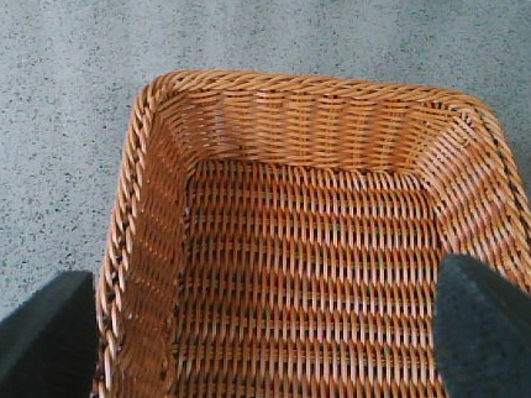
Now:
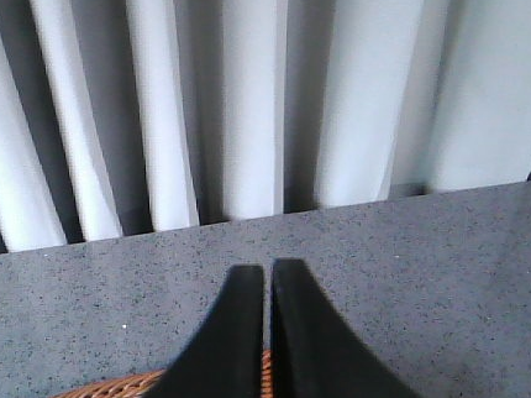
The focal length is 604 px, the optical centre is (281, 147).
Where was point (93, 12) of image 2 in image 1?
out of view
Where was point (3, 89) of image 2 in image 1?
out of view
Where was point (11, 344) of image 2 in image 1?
[129, 40]
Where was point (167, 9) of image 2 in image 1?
out of view
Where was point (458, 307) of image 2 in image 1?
out of view
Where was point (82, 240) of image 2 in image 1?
out of view
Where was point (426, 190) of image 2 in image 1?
out of view
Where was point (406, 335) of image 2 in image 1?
out of view
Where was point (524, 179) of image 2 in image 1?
out of view
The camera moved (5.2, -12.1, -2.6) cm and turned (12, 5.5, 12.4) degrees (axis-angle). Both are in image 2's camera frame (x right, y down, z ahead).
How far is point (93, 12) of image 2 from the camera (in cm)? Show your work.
Match in image 1: out of view, so can't triangulate
Depth by eye ≈ 50.9 cm
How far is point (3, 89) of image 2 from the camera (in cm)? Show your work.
Match in image 1: out of view, so can't triangulate
Depth by eye ≈ 50.8 cm
